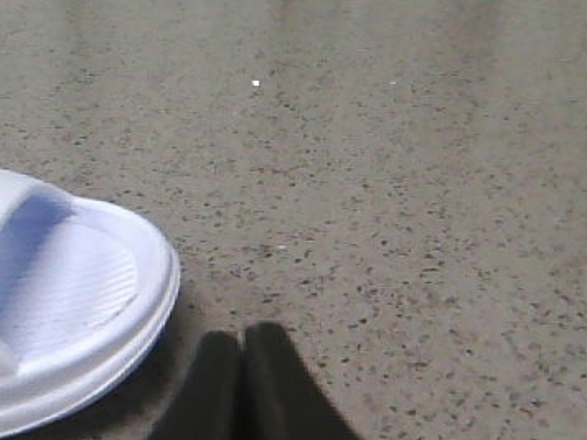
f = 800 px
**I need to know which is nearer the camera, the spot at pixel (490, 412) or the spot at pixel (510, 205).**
the spot at pixel (490, 412)

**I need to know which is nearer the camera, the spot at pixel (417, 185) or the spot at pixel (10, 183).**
the spot at pixel (10, 183)

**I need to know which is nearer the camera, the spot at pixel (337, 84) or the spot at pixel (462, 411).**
the spot at pixel (462, 411)

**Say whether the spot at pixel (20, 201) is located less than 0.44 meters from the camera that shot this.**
yes

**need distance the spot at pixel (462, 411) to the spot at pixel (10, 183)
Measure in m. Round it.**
0.15 meters

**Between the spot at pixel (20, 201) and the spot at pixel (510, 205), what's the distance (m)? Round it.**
0.19 meters

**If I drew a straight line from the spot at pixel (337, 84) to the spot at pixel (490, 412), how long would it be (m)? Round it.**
0.24 meters

